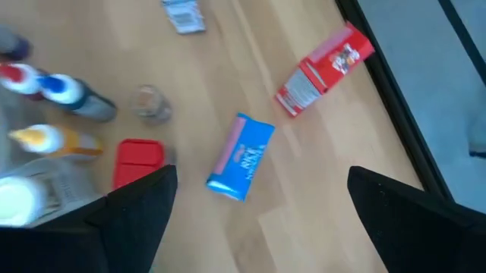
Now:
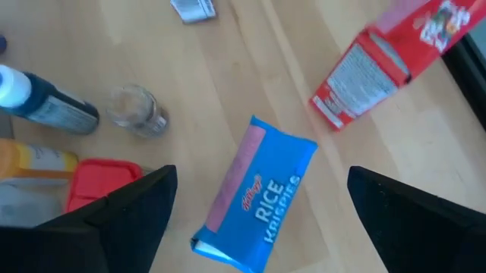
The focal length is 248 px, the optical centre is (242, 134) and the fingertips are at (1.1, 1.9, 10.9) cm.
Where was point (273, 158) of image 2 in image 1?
[250, 135]
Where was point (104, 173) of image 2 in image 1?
[138, 147]
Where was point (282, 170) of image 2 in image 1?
[255, 141]
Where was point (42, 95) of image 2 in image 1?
[87, 95]
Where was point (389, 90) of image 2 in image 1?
[317, 95]
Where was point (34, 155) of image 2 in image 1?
[79, 138]
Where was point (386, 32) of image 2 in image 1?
[314, 62]
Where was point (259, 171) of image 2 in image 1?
[242, 142]
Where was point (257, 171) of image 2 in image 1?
[241, 142]
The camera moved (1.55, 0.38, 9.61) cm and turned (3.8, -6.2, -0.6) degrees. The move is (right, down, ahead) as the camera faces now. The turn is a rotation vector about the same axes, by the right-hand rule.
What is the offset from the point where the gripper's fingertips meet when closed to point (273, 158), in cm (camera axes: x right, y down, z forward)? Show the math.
Match in image 1: (250, 135)
Lens distortion: small
Without the rotation = (250, 135) rotated by (-3.8, 6.2, 0.6) degrees = (277, 152)
Parallax in y = 152 − 158 = -6 px, too small to triangulate
Estimated depth ≈ 11.8 cm
Right of the camera = (x − centre x) × depth / focal length = (273 − 242) × 11.8 / 248 = 1.5 cm
Down from the camera = (y − centre y) × depth / focal length = (158 − 134) × 11.8 / 248 = 1.1 cm
From the fingertips = (right, down, depth) − fingertips = (1.5, 1.1, 11.8) − (1.1, 1.9, 10.9) = (0.4, -0.8, 0.9) cm
Between the fingers? maybe
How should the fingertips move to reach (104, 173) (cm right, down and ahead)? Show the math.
Match in image 1: (138, 147)
Lens distortion: small
Without the rotation = (138, 147) rotated by (-3.8, 6.2, 0.6) degrees = (168, 162)
Parallax in x = 168 − 104 = 64 px
Pixels from centre = 168 − 242 = -74 px
Depth = (focal length × move right − pixels from centre × move ahead) / parallax = (248 × 1.55 − (-74) × 9.61) / 64 = (384.4 − (-711.14)) / 64 = 1095.54 / 64 = 17.1 cm
Right of the camera = (x − centre x) × depth / focal length = (104 − 242) × 17.1 / 248 = -9.5 cm
Down from the camera = (y − centre y) × depth / focal length = (173 − 134) × 17.1 / 248 = 2.7 cm
From the fingertips = (right, down, depth) − fingertips = (-9.5, 2.7, 17.1) − (1.1, 1.9, 10.9) = (-10.6, 0.8, 6.2) cm
Between the fingers? no
